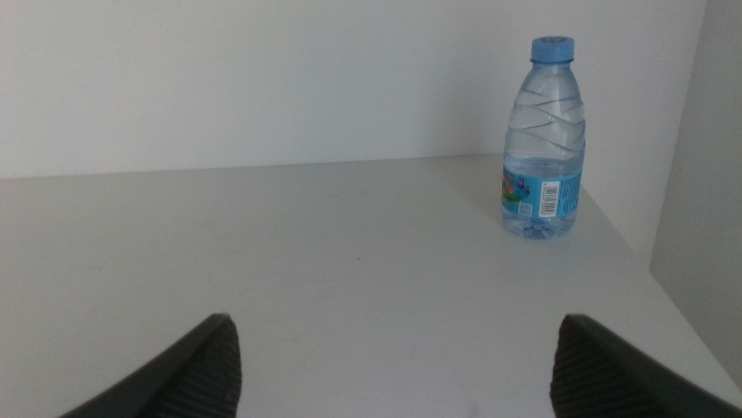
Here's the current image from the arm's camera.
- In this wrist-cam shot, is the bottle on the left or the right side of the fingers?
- Right.
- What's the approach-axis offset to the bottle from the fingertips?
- 0.316 m.
